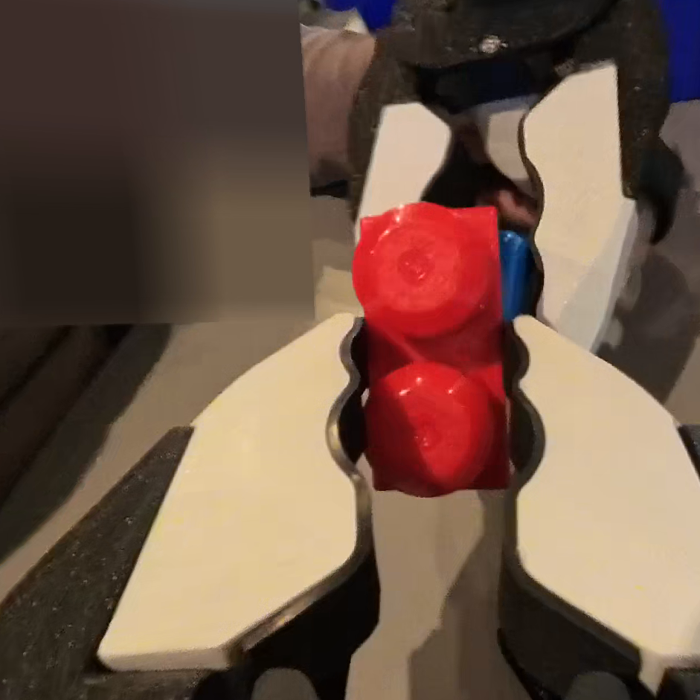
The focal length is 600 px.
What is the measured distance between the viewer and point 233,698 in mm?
64

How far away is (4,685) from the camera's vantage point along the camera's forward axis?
64 mm

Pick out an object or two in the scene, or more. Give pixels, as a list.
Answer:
- blue block (515, 272)

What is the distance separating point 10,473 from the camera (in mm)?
315

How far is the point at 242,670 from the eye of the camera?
0.06 meters

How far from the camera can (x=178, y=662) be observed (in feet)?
0.21

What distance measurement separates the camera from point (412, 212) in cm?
11.7

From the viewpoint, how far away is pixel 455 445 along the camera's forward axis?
0.11 meters

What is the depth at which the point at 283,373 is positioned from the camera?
108 mm
